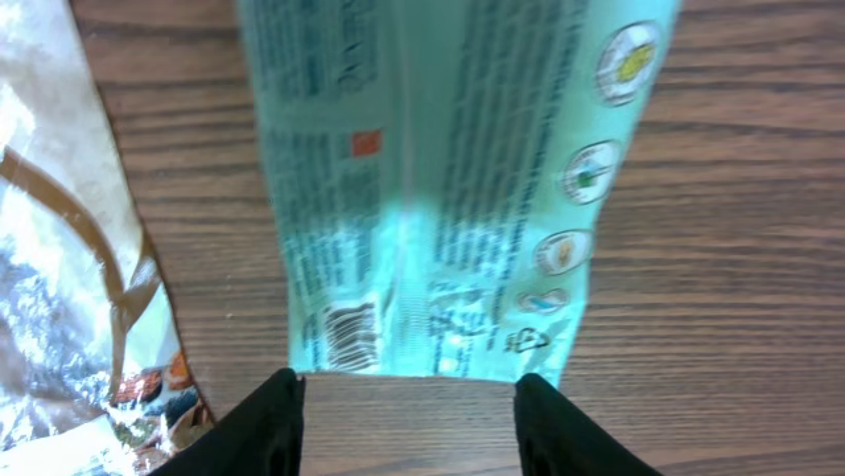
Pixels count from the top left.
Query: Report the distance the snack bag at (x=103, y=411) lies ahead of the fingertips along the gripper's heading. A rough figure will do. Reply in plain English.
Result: Approximately 23 mm.
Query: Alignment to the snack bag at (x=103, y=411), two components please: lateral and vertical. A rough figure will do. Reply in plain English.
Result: Go 97 mm to the left and 32 mm down.
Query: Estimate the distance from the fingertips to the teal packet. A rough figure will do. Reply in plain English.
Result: Something like 64 mm.
